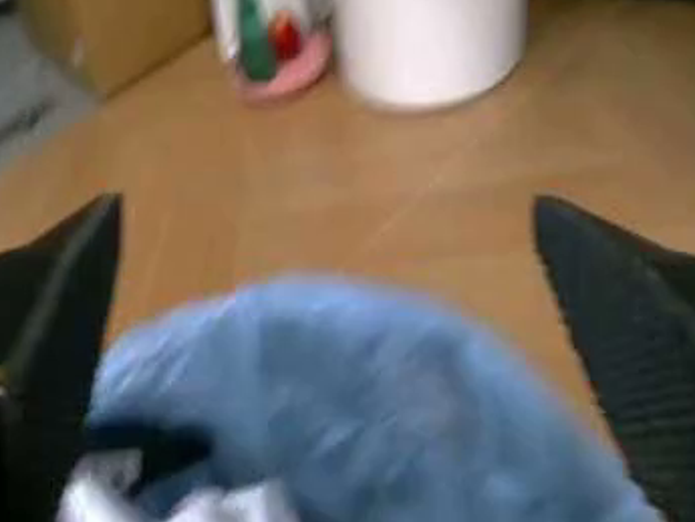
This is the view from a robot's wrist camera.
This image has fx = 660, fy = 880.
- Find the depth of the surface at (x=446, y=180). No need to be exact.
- 104 cm from the camera.
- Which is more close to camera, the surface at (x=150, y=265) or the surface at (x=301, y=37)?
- The surface at (x=150, y=265) is closer to the camera.
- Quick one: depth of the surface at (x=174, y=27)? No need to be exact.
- About 151 cm from the camera.
